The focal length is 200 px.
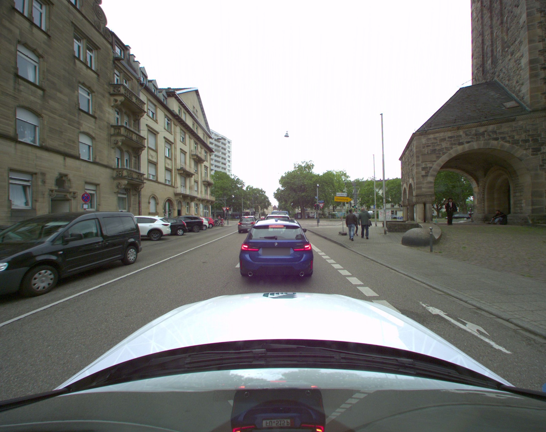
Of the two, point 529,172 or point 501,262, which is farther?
point 529,172

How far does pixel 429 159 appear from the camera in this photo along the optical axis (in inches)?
532

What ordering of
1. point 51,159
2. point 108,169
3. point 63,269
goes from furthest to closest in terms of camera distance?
point 108,169, point 51,159, point 63,269

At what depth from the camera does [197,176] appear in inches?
1453

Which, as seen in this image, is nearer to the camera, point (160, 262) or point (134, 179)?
point (160, 262)

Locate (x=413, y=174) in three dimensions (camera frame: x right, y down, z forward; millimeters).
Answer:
(9859, -2835, 14773)

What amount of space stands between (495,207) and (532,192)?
15.3 ft

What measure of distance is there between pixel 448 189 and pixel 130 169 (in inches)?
2617

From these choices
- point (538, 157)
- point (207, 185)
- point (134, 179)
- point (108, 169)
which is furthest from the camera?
point (207, 185)

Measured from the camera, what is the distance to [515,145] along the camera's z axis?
1181cm

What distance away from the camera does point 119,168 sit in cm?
1895

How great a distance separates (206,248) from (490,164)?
19.9 meters

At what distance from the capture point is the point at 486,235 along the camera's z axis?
9638mm

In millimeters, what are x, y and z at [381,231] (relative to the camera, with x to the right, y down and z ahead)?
(8065, 1243, 15749)

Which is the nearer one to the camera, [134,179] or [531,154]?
[531,154]

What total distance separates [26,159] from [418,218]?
956 inches

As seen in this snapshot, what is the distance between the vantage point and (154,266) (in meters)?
6.62

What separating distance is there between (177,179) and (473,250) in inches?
1239

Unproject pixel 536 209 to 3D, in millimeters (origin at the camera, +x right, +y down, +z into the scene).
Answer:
(14595, -310, 11488)

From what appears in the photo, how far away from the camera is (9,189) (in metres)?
10.9

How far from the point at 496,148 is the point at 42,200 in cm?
2755

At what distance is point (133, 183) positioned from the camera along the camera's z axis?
764 inches

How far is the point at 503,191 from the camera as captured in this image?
15.2m
